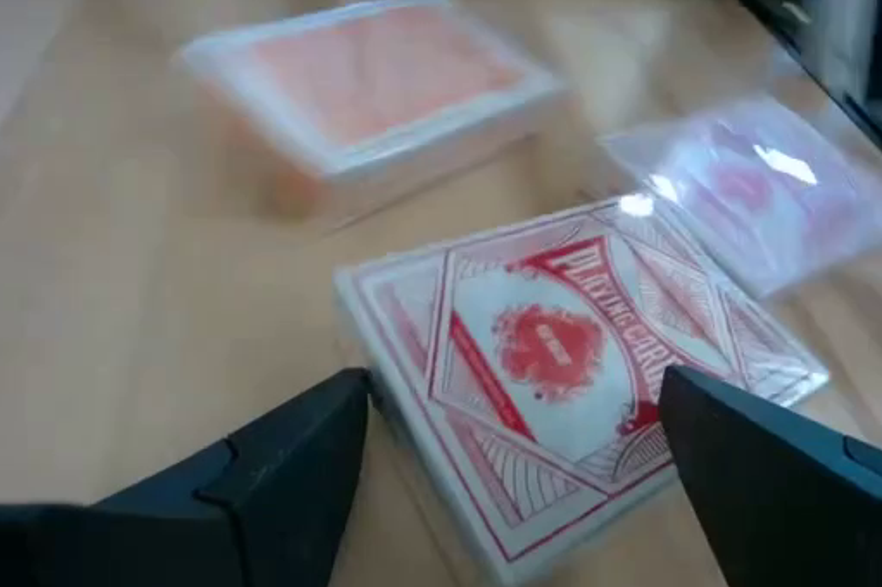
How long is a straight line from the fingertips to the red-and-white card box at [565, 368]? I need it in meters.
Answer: ~0.009m.
